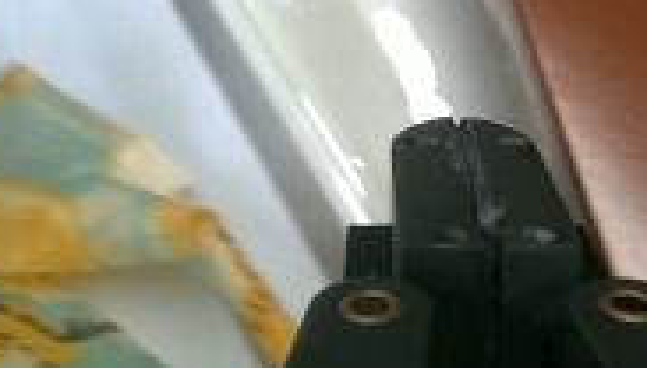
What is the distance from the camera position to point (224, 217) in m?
0.171

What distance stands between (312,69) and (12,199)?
0.069 metres

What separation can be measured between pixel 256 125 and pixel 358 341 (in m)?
0.116

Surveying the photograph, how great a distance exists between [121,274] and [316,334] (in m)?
0.102

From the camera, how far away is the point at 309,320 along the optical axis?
0.070 m

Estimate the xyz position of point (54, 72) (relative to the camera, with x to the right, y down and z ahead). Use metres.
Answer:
(-0.066, -0.028, 0.199)

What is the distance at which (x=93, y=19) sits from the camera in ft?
0.666

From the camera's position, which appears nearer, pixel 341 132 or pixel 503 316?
pixel 503 316

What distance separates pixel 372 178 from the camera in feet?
0.539

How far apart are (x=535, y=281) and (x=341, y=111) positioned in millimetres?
103

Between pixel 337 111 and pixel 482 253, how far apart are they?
0.100 m

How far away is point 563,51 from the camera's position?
106 millimetres

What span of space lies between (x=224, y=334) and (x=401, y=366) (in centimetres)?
9.8

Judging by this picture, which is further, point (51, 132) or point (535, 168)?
point (51, 132)

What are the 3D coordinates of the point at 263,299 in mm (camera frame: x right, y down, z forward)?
(-9, 19, 127)

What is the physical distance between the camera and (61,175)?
16.7cm

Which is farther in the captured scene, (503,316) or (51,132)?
(51,132)

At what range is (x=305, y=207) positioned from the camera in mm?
167

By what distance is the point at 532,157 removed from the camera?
90 mm

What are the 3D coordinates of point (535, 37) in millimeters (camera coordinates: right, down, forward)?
(31, -21, 108)

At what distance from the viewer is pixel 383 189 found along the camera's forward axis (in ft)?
0.534
